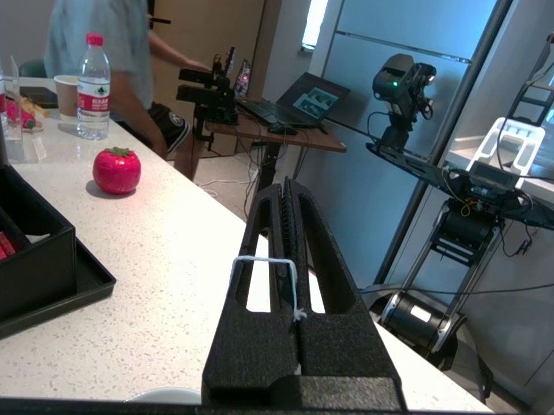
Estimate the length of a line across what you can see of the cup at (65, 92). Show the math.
Real span ≈ 9.1 cm
Edge pixels: (65, 75), (65, 115)
Span in pixels = 115 - 75 = 40 px
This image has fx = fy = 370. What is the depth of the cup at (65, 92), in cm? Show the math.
Depth = focal length × real span / span in pixels = 370 × 9.1 / 40 = 84.2 cm
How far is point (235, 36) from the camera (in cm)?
276.3
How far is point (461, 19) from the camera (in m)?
1.240
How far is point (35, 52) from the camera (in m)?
1.879
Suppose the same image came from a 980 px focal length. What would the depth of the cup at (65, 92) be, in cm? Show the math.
Depth = focal length × real span / span in pixels = 980 × 9.1 / 40 = 222.9 cm
